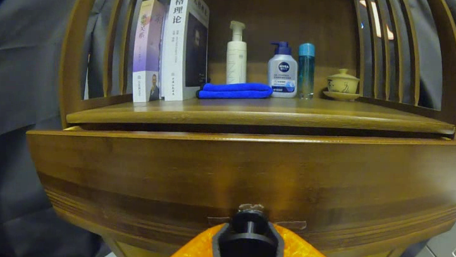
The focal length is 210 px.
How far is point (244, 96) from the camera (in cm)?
36.9
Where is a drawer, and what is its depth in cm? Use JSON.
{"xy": [255, 174], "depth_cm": 13.0}
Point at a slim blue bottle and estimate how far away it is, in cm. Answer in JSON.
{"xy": [306, 70], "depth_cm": 40.7}
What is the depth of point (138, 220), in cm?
15.0
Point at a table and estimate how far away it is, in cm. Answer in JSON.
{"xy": [249, 114], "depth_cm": 18.7}
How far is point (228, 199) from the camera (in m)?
0.138
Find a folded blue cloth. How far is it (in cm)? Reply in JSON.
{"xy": [234, 94], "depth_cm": 36.4}
